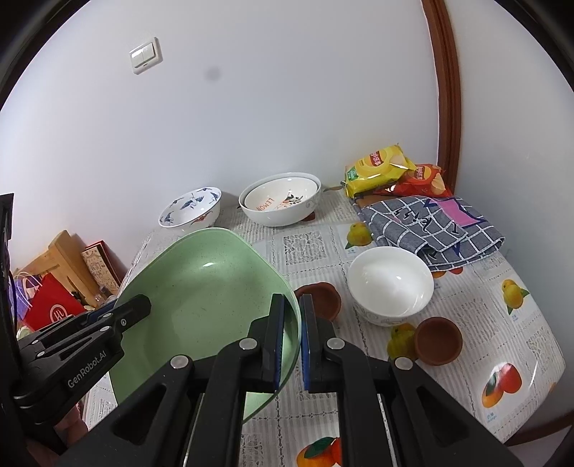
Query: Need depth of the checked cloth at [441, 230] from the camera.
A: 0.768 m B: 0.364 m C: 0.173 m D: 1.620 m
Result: B
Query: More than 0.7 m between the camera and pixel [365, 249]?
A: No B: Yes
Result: A
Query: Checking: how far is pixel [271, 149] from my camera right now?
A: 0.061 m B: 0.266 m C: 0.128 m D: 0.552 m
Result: D
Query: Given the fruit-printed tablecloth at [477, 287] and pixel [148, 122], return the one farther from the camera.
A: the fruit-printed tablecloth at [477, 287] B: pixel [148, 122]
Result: B
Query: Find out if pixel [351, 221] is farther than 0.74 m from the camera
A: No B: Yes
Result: A
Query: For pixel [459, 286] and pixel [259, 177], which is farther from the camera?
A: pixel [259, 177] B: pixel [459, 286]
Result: A
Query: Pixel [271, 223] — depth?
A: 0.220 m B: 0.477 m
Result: B
